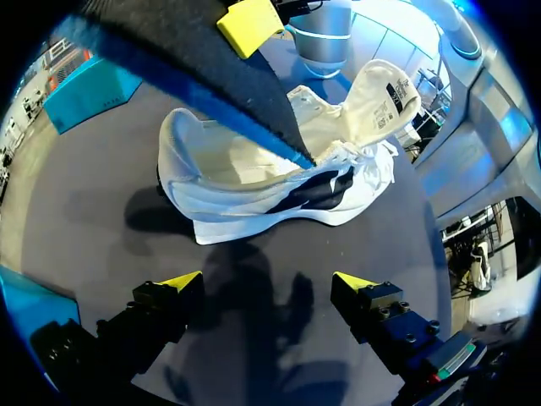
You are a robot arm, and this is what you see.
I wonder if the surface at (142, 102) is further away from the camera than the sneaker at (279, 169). yep
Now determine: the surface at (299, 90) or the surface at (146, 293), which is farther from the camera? the surface at (299, 90)
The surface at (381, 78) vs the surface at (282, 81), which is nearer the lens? the surface at (381, 78)
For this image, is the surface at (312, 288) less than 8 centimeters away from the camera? nope
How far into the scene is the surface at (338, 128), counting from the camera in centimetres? approx. 15.9 centimeters
